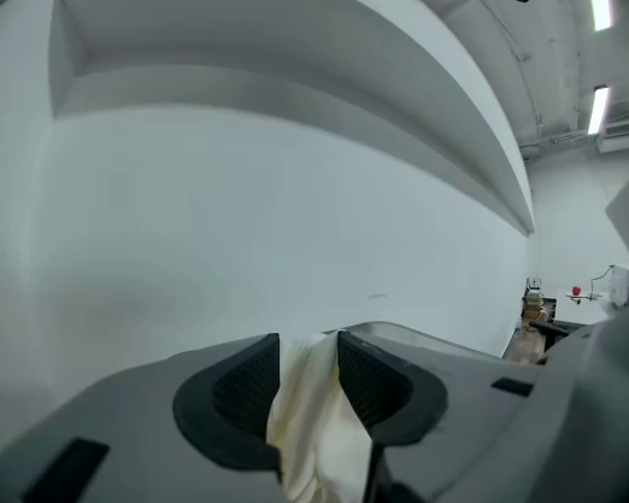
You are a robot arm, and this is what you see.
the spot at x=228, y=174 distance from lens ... 20.9 centimetres
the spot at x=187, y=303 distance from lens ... 18.6 centimetres
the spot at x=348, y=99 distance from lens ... 30.0 centimetres
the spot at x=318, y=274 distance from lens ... 26.7 centimetres
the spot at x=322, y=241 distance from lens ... 27.1 centimetres
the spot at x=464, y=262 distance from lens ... 51.8 centimetres
